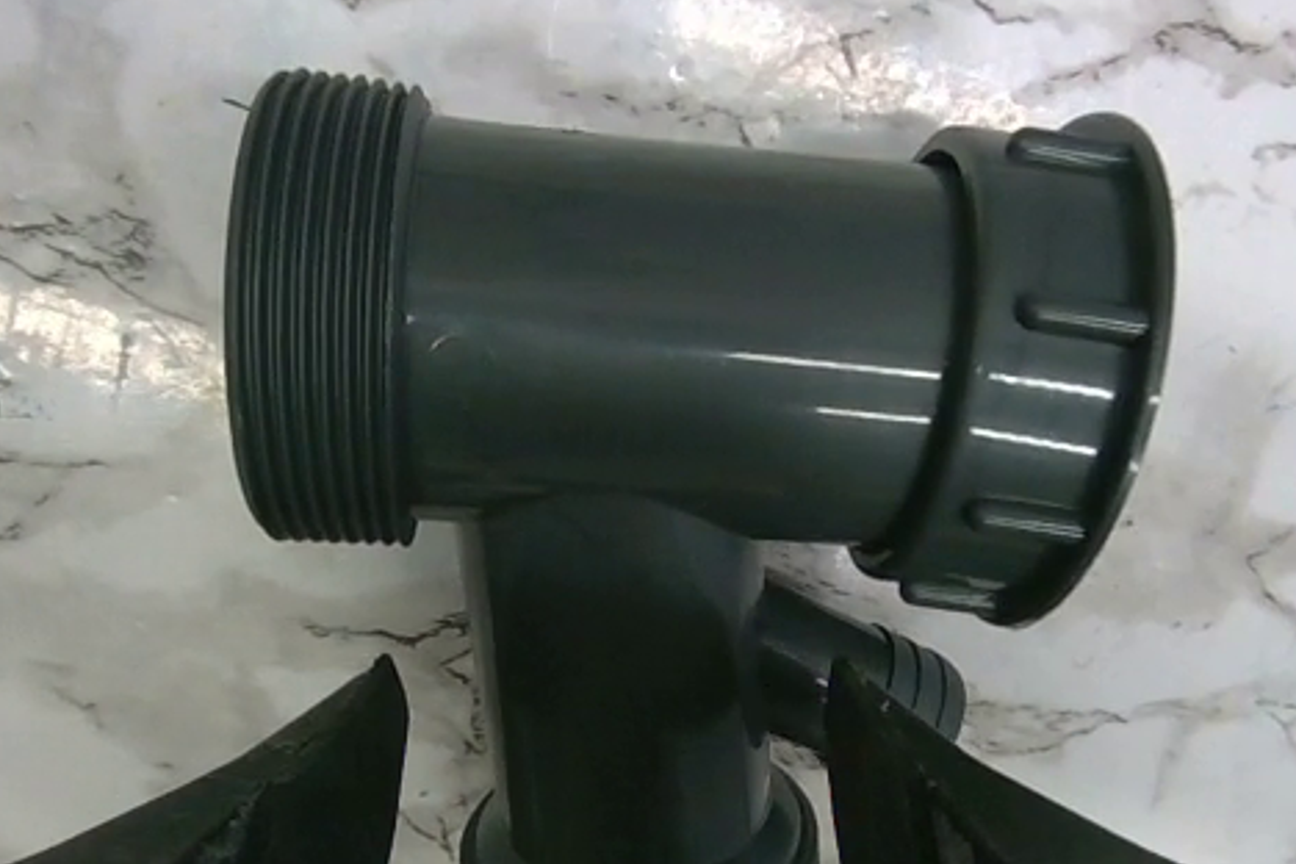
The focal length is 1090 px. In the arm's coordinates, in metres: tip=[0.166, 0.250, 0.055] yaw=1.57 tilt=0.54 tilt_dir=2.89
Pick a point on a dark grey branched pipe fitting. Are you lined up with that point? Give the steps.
Dark grey branched pipe fitting: at (635, 358)
Where the gripper would land: (613, 703)
Offset right in the picture ~ 0.003 m
Offset up in the picture ~ 0.049 m
Picture right, in the arm's axes = (cos(yaw), sin(yaw)) = (cos(1.57), sin(1.57)) = (0.001, 1.000)
Picture up, in the arm's axes = (-sin(yaw), cos(yaw)) = (-1.000, 0.001)
Move = offset right * picture right + offset up * picture up = 0.003 * (0.001, 1.000) + 0.049 * (-1.000, 0.001) = (-0.049, 0.003) m
Target = tip + move = (0.166, 0.250) + (-0.049, 0.003) = (0.117, 0.253) m
Distance to move = sqrt((-0.049)**2 + 0.003**2) = 0.049 m
Lined up (within 0.02 m)? 0.049 >= 0.02, so no
